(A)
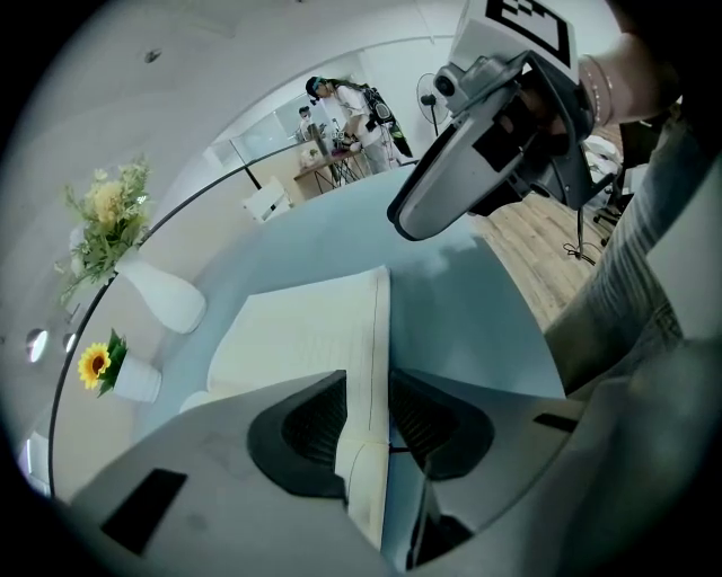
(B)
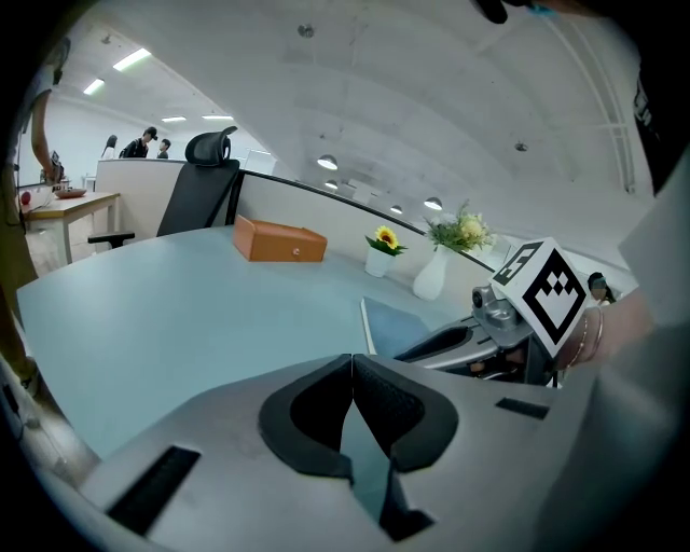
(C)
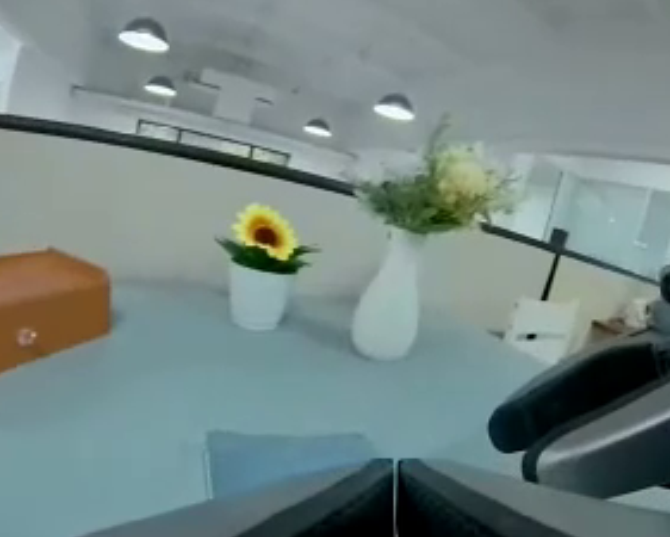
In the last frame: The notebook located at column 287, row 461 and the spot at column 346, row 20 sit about 515.5 cm from each other.
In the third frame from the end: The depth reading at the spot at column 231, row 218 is 68.0 cm.
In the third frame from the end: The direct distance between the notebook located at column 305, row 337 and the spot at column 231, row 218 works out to 89.2 cm.
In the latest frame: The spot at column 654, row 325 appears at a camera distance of 15.2 cm.
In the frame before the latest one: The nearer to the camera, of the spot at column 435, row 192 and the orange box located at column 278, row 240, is the orange box located at column 278, row 240.
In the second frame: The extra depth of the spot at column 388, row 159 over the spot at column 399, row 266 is 330.6 cm.
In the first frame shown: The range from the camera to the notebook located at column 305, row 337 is 14.8 cm.
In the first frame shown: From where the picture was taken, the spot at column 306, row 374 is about 12.4 cm away.
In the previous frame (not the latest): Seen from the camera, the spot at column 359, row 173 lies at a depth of 503.1 cm.
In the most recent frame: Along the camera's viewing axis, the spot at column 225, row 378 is 39.8 cm out.
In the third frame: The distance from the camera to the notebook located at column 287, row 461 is 26.8 cm.
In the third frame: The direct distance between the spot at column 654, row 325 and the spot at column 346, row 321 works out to 55.6 cm.
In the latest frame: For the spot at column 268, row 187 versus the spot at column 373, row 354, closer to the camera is the spot at column 373, row 354.
